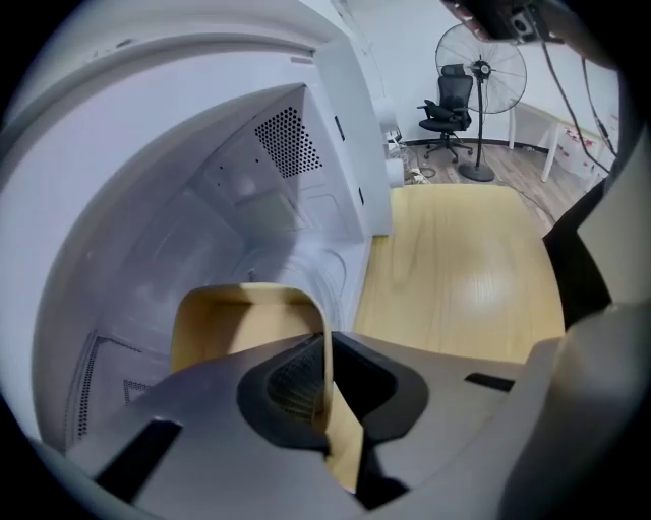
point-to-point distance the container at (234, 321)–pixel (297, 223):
14.6 cm
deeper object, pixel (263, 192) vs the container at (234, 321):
Pixel (263, 192)
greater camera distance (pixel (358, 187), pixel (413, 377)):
Pixel (358, 187)
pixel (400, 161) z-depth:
17.0 cm
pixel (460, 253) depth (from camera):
18.4 cm
